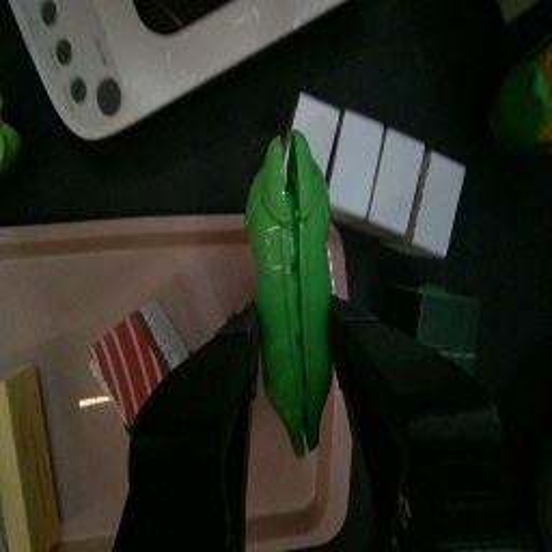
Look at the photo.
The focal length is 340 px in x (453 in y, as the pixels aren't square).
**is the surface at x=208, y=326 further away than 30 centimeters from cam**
No.

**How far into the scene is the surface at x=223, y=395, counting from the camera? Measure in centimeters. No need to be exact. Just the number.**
8

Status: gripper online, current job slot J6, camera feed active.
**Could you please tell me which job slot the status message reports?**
The status message reports job slot J6.

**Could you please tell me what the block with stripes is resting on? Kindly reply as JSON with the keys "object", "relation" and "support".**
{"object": "striped block", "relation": "on", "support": "pink tray"}

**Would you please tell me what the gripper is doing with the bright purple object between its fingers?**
The object between the gripper's fingers is actually bright green, and the gripper appears to be holding it.

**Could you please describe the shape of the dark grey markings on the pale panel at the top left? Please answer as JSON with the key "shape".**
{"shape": "round"}

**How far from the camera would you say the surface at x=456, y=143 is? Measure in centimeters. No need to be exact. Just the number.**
20

